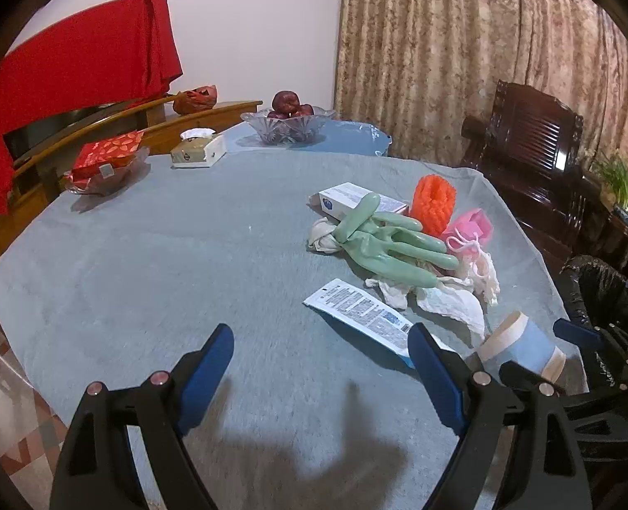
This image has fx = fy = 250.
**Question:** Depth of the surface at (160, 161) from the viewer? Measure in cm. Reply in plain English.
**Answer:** Roughly 59.7 centimeters.

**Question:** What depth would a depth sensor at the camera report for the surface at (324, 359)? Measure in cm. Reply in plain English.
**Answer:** It's roughly 17.8 centimeters from the lens.

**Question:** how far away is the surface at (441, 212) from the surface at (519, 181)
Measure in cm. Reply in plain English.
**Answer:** Just about 139.7 centimeters.

